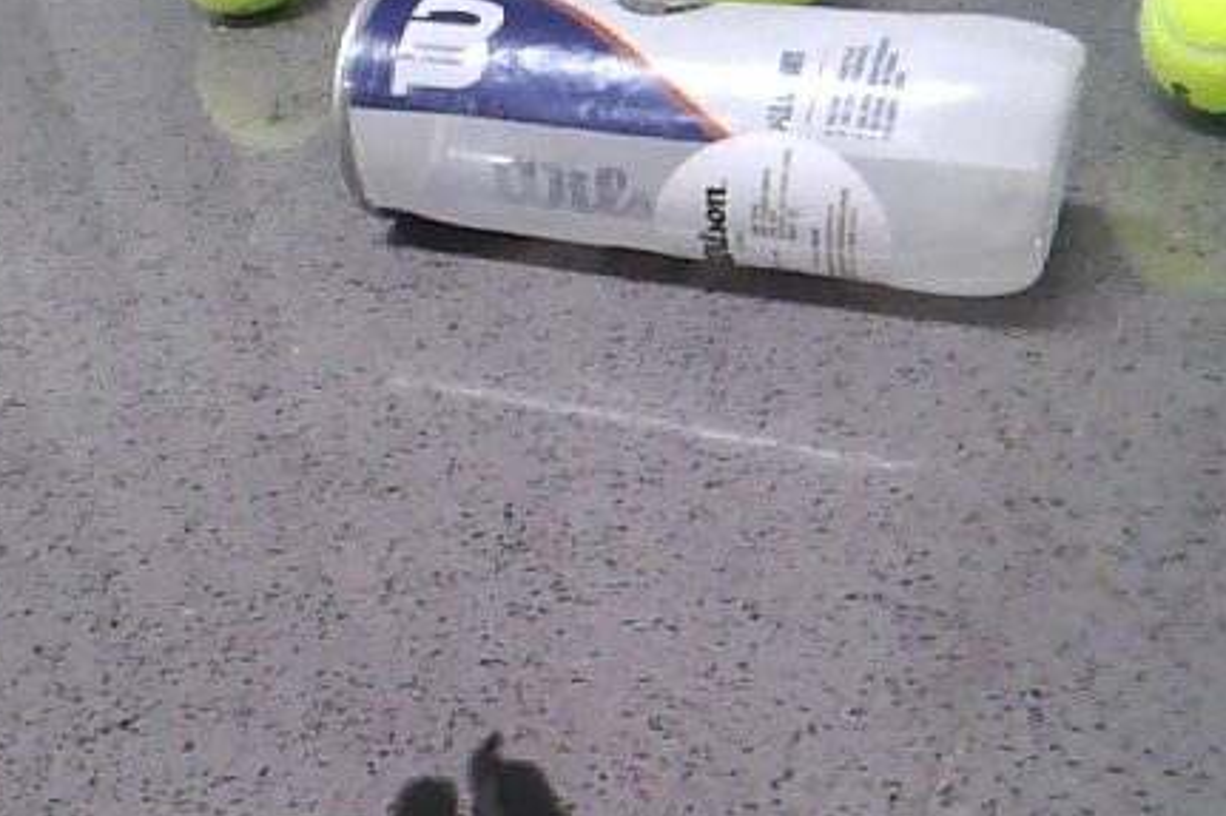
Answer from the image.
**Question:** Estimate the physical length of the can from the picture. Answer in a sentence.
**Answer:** My estimate is 20.4 centimeters.

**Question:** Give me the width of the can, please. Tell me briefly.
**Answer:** About 7.1 centimeters.

